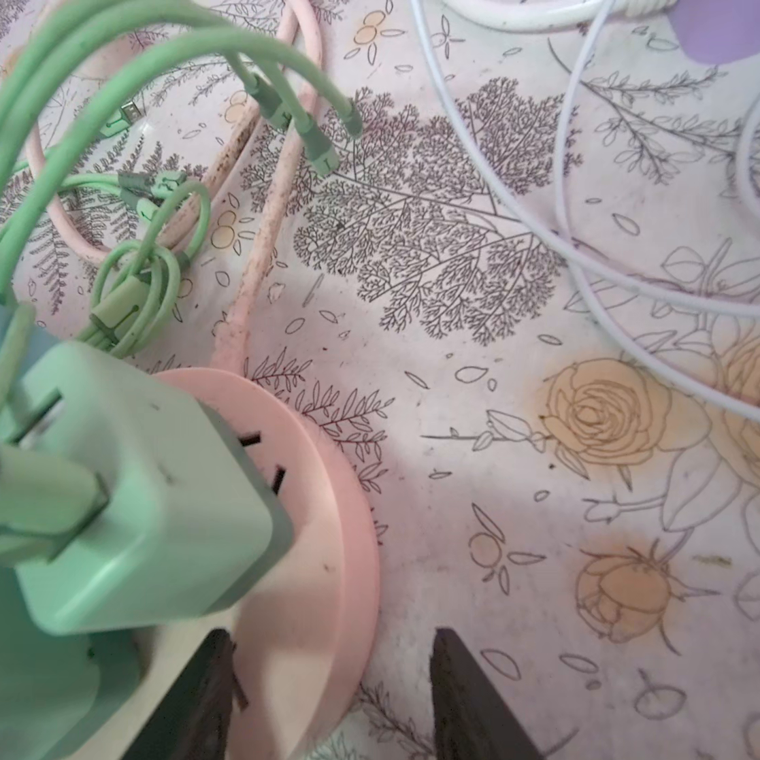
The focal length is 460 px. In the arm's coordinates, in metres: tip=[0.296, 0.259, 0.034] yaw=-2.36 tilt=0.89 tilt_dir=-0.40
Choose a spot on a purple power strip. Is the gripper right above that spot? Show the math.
Purple power strip: pixel (723, 29)
Where the gripper would land: (327, 657)
Error right in the picture ~ 0.110 m
Error up in the picture ~ 0.153 m
Picture right, in the arm's axes = (cos(yaw), sin(yaw)) = (cos(-2.36), sin(-2.36)) = (-0.710, -0.704)
Picture up, in the arm's axes = (-sin(yaw), cos(yaw)) = (0.704, -0.710)
Move = error right * picture right + error up * picture up = 0.110 * (-0.710, -0.704) + 0.153 * (0.704, -0.710) = (0.030, -0.186) m
Target = tip + move = (0.296, 0.259) + (0.030, -0.186) = (0.326, 0.073) m
Length of the move = sqrt(0.030**2 + (-0.186)**2) = 0.188 m
Lined up (within 0.02 m)? 0.188 >= 0.02, so no
